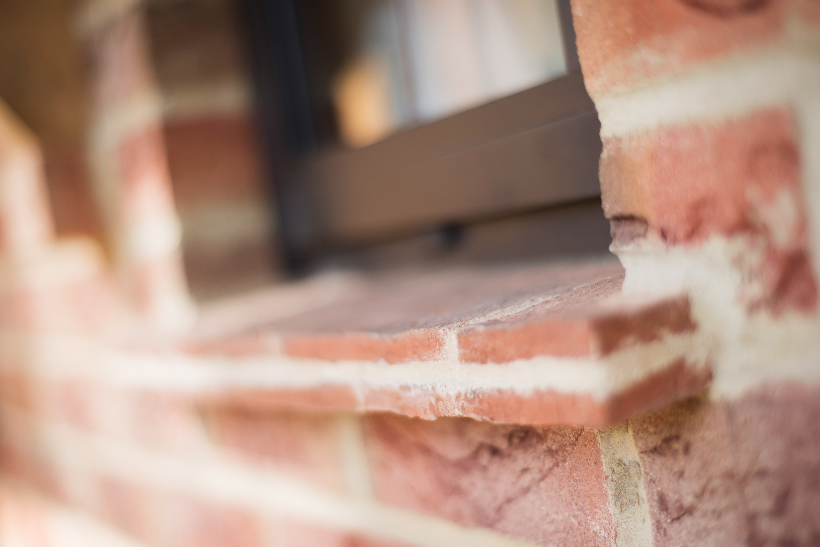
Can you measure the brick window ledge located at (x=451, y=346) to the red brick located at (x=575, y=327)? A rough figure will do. ~10 cm
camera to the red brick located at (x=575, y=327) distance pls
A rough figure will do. ~53 cm
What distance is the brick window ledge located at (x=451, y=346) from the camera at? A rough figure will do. ~60 cm
